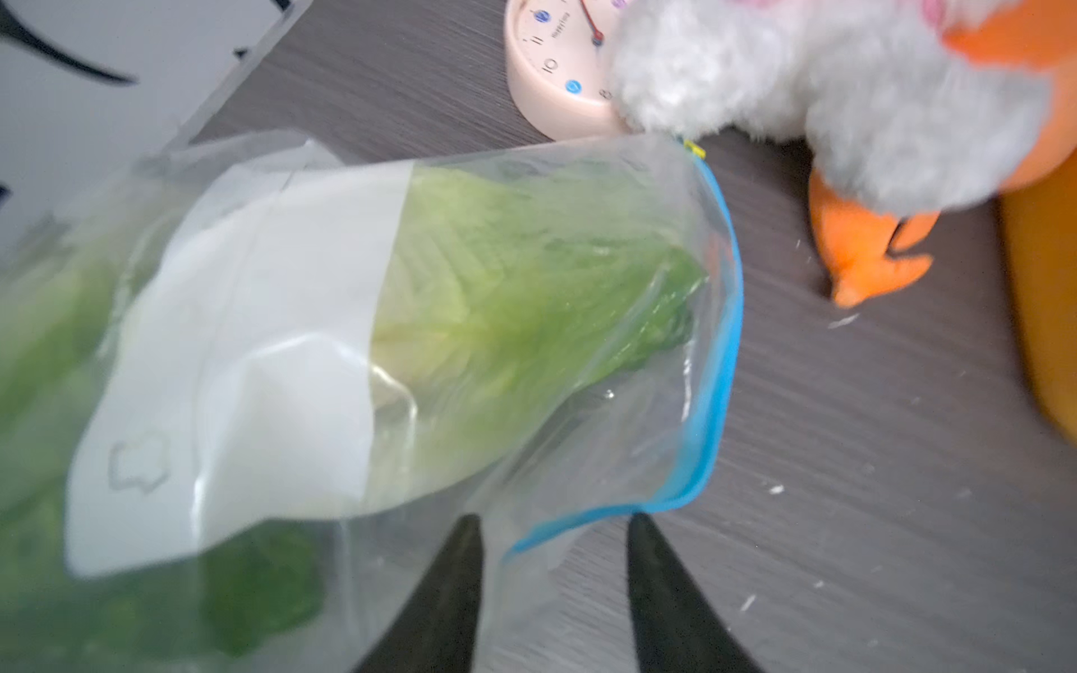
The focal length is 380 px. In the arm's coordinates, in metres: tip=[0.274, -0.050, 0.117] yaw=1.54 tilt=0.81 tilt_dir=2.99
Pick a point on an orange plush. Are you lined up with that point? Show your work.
Orange plush: at (865, 270)
Going straight down, the gripper lands at: (524, 498)
Offset right in the picture ≈ 0.197 m
Offset up in the picture ≈ 0.116 m
Picture right, in the arm's axes = (cos(yaw), sin(yaw)) = (cos(1.54), sin(1.54)) = (0.031, 1.000)
Picture up, in the arm's axes = (-sin(yaw), cos(yaw)) = (-1.000, 0.031)
Move = offset right × picture right + offset up × picture up = 0.197 × (0.031, 1.000) + 0.116 × (-1.000, 0.031) = (-0.110, 0.201) m
Target = tip + move = (0.274, -0.050) + (-0.110, 0.201) = (0.164, 0.151) m
Distance to move = √((-0.110)² + 0.201²) = 0.229 m
Lined up (within 0.02 m)? 0.229 ≥ 0.02, so no
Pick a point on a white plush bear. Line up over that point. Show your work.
White plush bear: at (917, 127)
Going straight down, the gripper lands at: (524, 498)
Offset right in the picture ≈ 0.150 m
Offset up in the picture ≈ 0.136 m
Picture right, in the arm's axes = (cos(yaw), sin(yaw)) = (cos(1.54), sin(1.54)) = (0.031, 1.000)
Picture up, in the arm's axes = (-sin(yaw), cos(yaw)) = (-1.000, 0.031)
Move = offset right × picture right + offset up × picture up = 0.150 × (0.031, 1.000) + 0.136 × (-1.000, 0.031) = (-0.131, 0.154) m
Target = tip + move = (0.274, -0.050) + (-0.131, 0.154) = (0.143, 0.104) m
Distance to move = √((-0.131)² + 0.154²) = 0.202 m
Already lined up (within 0.02 m)? 0.202 ≥ 0.02, so no
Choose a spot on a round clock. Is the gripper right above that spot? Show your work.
Round clock: at (558, 33)
Going straight down, the gripper lands at: (524, 498)
Offset right in the picture ≈ 0.013 m
Offset up in the picture ≈ 0.241 m
Picture right, in the arm's axes = (cos(yaw), sin(yaw)) = (cos(1.54), sin(1.54)) = (0.031, 1.000)
Picture up, in the arm's axes = (-sin(yaw), cos(yaw)) = (-1.000, 0.031)
Move = offset right × picture right + offset up × picture up = 0.013 × (0.031, 1.000) + 0.241 × (-1.000, 0.031) = (-0.241, 0.020) m
Target = tip + move = (0.274, -0.050) + (-0.241, 0.020) = (0.033, -0.030) m
Distance to move = √((-0.241)² + 0.020²) = 0.242 m
Lined up (within 0.02 m)? 0.242 ≥ 0.02, so no
